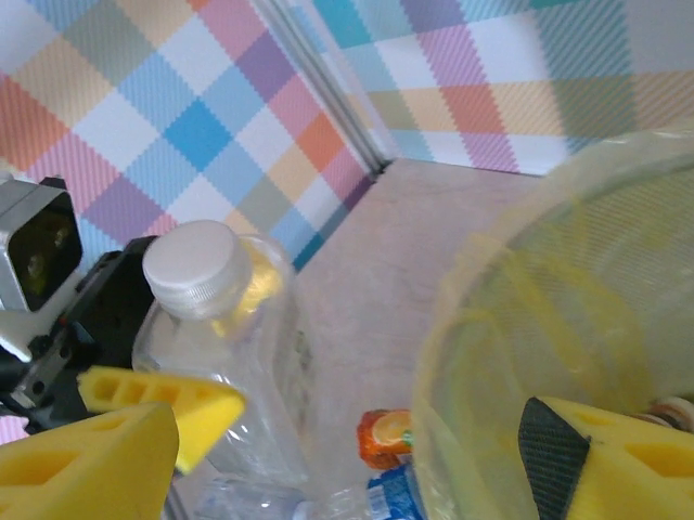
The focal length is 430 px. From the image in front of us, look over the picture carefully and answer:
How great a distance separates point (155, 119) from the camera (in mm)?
664

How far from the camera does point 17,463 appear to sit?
0.07 m

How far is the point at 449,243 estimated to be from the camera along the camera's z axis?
2.178 ft

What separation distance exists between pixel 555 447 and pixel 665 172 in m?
0.21

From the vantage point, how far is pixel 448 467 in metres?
0.19

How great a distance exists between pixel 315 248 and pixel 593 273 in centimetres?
68.4

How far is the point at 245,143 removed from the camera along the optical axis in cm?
76.2

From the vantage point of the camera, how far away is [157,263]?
0.17 meters

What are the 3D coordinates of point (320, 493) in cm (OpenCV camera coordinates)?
(-2.6, 28.5, 52.0)

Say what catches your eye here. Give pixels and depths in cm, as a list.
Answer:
- held bottle (222, 359): 18.0 cm
- bin (542, 326): 27.5 cm

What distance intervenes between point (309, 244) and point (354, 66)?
0.36 meters

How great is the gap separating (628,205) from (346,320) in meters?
0.48

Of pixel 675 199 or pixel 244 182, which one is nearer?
pixel 675 199

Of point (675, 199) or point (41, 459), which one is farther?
point (675, 199)

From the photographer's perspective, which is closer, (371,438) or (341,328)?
(371,438)

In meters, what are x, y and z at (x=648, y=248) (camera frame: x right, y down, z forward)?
(0.190, -0.008, 0.261)

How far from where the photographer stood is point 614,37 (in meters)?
0.42

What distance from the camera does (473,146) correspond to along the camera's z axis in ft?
2.30
